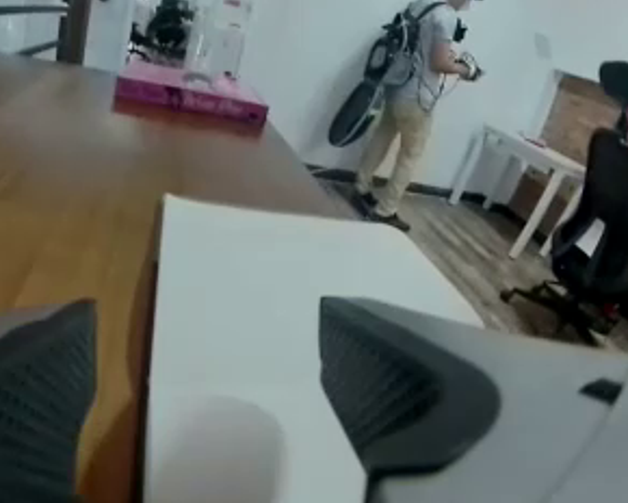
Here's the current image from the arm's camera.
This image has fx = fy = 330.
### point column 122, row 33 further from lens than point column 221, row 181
Yes.

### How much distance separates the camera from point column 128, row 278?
16.3 cm.

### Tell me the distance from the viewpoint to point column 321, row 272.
22.6 cm.

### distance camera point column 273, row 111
196.5 cm.

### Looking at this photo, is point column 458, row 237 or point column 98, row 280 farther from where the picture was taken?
Point column 458, row 237.

